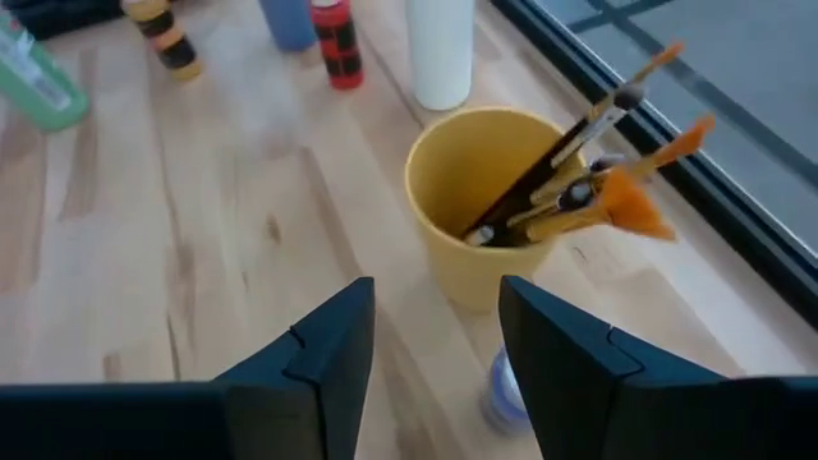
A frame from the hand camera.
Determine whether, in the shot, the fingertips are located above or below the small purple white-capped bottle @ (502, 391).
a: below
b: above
b
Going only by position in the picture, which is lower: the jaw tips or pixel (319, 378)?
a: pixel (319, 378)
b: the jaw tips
a
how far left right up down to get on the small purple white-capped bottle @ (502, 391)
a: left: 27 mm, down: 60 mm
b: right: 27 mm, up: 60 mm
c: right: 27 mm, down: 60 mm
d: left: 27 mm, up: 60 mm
c
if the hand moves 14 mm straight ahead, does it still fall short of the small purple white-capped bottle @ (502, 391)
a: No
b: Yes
b
